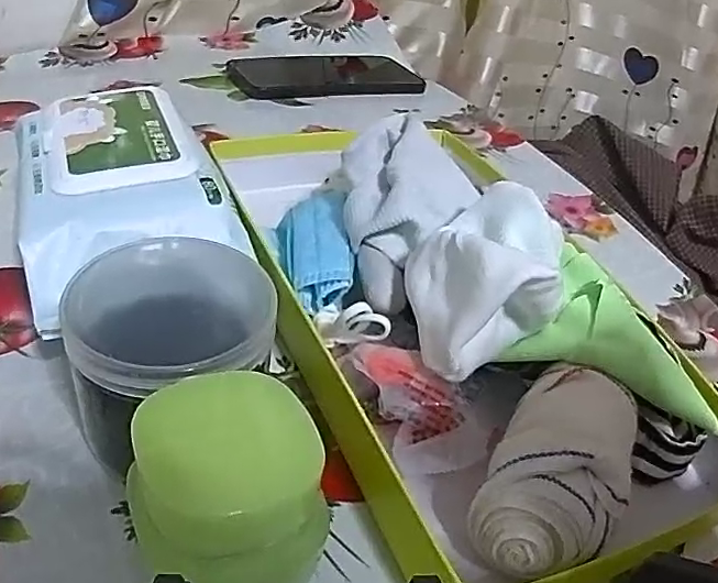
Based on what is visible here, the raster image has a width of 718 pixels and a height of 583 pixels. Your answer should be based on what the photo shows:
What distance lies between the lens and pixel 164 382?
0.611 feet

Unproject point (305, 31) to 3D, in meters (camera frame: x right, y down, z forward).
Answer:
(-0.049, -0.271, 0.664)

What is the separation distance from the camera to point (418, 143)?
0.292 metres

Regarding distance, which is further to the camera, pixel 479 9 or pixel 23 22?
pixel 479 9

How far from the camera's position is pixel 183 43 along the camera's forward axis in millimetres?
626

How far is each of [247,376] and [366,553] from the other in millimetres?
77

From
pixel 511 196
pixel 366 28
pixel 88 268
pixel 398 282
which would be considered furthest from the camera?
pixel 366 28

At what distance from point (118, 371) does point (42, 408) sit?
7.9cm

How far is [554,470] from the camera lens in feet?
0.631

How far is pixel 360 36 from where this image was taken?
2.147 ft

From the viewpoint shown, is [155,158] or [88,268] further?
[155,158]

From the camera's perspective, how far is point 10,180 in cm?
37.8

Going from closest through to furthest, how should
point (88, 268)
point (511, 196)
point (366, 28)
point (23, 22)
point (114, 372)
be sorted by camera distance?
point (114, 372) → point (88, 268) → point (511, 196) → point (23, 22) → point (366, 28)

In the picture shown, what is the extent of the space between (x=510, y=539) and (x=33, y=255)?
0.645ft

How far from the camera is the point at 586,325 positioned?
246 millimetres

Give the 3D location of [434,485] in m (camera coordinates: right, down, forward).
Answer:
(0.027, 0.066, 0.226)

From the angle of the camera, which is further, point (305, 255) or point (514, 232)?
point (305, 255)

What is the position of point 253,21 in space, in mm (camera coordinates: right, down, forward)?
(-100, -281, 652)

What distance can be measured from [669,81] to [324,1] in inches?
18.32

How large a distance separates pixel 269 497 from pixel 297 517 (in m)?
0.011

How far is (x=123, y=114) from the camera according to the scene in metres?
0.303

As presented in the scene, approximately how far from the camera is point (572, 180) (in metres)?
0.465

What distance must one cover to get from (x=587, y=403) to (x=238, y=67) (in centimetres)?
43.8
